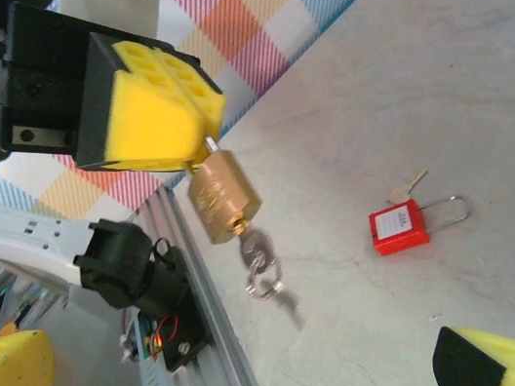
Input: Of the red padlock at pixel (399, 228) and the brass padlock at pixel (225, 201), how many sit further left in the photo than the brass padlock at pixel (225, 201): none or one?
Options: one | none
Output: none
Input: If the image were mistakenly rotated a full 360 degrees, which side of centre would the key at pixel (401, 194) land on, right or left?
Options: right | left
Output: right
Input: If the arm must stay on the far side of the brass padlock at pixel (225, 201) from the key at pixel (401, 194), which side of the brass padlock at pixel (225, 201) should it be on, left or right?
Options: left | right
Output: left
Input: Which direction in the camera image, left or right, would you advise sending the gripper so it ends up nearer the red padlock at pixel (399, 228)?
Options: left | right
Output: right
